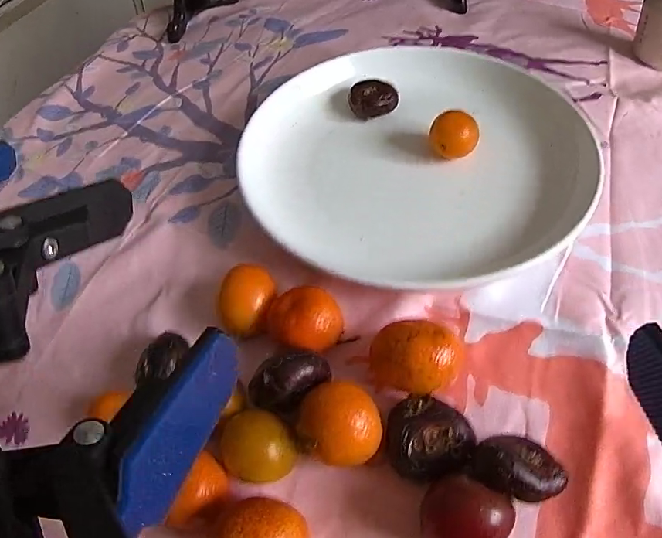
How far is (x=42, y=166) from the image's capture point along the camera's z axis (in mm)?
407

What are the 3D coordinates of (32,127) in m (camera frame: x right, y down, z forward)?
(-0.350, -0.138, 0.449)

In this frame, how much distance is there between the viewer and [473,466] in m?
0.18

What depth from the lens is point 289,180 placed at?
1.090 ft

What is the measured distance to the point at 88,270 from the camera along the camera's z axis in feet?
1.03

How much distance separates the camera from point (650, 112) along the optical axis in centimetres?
33.8

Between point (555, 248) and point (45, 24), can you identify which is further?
point (45, 24)

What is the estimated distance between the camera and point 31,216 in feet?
0.35

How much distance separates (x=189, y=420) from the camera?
98 millimetres

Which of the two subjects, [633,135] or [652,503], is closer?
[652,503]

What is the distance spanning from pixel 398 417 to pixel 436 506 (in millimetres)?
48

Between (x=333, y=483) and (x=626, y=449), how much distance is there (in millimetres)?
145

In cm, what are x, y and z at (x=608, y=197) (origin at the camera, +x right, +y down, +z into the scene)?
(19.6, -4.7, 29.4)

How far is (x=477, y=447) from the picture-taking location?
0.623 feet

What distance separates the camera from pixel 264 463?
20.2cm

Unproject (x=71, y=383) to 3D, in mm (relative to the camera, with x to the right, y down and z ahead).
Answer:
(-165, 76, 261)

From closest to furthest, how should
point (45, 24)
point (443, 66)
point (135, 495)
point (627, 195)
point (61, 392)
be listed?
1. point (135, 495)
2. point (61, 392)
3. point (627, 195)
4. point (443, 66)
5. point (45, 24)

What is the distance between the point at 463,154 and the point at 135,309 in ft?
0.81

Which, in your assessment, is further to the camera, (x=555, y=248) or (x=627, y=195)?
(x=627, y=195)

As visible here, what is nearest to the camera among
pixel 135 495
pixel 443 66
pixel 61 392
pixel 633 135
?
pixel 135 495

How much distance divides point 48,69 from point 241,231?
1259 mm

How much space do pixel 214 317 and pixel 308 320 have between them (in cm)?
7.3

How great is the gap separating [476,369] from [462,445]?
5.1cm
